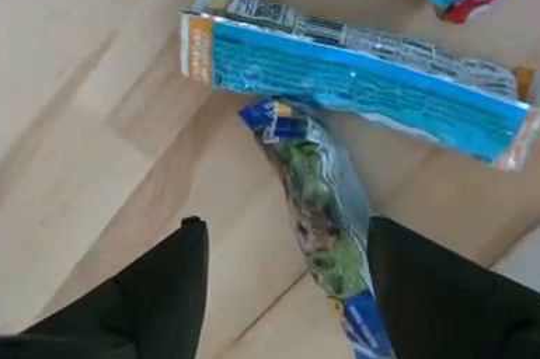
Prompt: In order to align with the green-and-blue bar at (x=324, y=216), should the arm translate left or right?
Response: right

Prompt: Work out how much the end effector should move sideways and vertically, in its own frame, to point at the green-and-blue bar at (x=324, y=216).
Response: right by 16 millimetres, then down by 23 millimetres

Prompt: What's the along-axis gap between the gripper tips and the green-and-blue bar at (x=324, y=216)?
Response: approx. 57 millimetres

